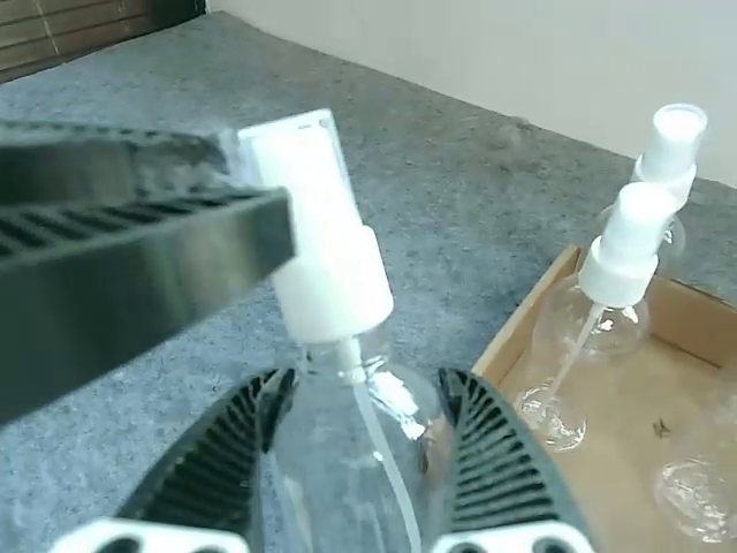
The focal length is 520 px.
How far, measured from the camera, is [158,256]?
0.063m

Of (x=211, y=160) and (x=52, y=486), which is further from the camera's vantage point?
(x=52, y=486)

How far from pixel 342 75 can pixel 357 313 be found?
48.4 cm

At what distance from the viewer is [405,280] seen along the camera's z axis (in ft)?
1.082

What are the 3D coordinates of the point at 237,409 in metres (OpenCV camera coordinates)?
(-0.028, 0.026, 0.102)

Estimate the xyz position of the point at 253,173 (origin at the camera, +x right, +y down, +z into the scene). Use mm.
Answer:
(-22, -18, 91)

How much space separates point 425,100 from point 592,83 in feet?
0.491

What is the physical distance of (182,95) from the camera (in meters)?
0.504

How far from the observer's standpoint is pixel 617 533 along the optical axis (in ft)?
0.734

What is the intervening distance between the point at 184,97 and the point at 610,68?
378 millimetres

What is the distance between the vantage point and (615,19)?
0.374 metres

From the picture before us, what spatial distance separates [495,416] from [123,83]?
0.553m

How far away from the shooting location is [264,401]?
107mm

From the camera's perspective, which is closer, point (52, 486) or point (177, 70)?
point (52, 486)

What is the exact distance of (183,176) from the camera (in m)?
0.090

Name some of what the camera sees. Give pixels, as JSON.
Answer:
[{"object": "clear bottle", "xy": [344, 461]}]

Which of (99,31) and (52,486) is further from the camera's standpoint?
(99,31)

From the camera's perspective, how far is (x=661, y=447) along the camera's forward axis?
250mm
